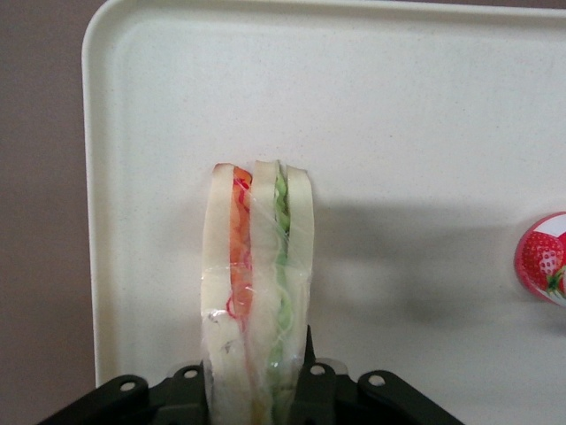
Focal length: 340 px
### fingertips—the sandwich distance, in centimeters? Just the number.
4.3

